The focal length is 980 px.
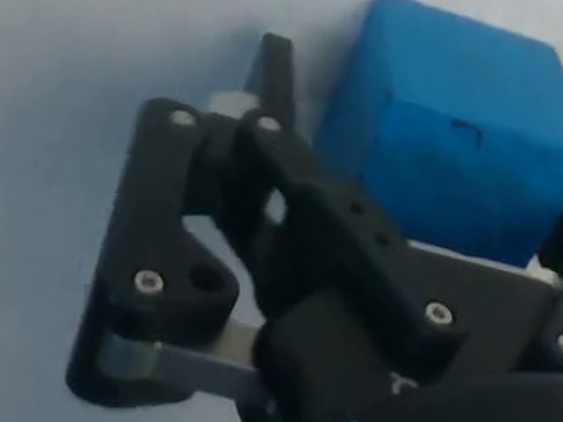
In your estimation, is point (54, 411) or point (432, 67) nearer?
point (432, 67)

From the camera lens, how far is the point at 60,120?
27.4cm

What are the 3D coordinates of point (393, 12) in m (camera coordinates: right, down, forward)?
(0.027, -0.048, 0.241)

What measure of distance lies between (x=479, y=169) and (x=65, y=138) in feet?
0.397

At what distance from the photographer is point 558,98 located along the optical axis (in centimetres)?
22.8

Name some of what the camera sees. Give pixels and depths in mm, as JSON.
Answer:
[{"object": "blue cube", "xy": [463, 142], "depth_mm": 212}]

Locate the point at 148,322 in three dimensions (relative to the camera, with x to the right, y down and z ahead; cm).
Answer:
(-2.0, 1.7, 14.7)

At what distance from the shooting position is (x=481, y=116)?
0.696 feet

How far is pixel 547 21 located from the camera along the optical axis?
25.2 cm

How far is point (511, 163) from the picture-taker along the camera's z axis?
0.214m

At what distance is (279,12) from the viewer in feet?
0.827

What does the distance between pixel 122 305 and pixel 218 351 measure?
0.055ft

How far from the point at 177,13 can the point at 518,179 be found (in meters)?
0.097

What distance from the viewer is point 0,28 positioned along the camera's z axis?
0.843 feet

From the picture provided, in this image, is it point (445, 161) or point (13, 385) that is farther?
point (13, 385)

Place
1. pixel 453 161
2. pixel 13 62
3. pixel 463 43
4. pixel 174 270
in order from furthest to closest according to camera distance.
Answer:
pixel 13 62 → pixel 463 43 → pixel 453 161 → pixel 174 270

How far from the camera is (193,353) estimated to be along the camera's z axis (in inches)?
5.91

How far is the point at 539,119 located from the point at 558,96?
0.015 metres
